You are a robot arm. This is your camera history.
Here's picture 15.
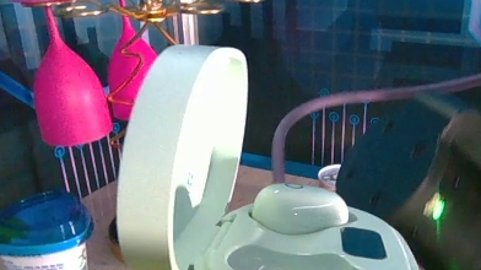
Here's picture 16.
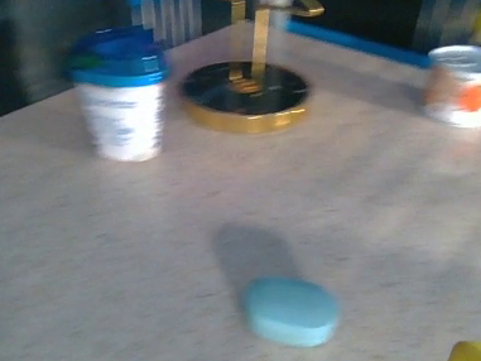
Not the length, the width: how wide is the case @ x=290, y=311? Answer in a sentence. The span of the case @ x=290, y=311 from edge to edge is 4.2 cm.
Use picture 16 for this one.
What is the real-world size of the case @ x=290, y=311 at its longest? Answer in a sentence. From one end to the other, the case @ x=290, y=311 is roughly 6.0 cm.
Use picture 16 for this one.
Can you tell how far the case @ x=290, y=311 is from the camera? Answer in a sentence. From the look of it, the case @ x=290, y=311 is 31.0 cm from the camera.
